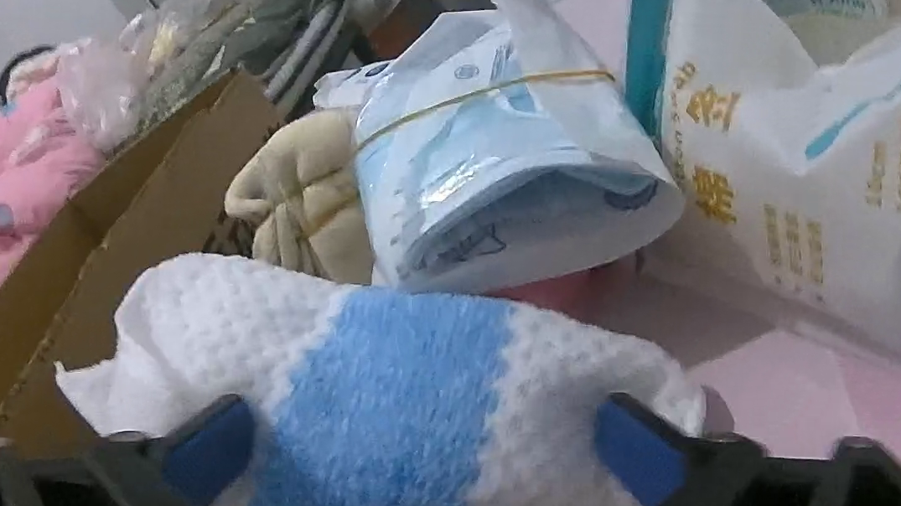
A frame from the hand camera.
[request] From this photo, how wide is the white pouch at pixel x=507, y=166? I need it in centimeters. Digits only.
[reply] 8.5
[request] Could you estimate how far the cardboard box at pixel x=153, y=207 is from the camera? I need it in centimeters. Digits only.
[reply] 27.5
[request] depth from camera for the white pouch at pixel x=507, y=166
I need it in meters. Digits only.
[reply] 0.162
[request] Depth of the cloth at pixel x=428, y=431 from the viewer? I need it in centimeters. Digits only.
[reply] 13.7
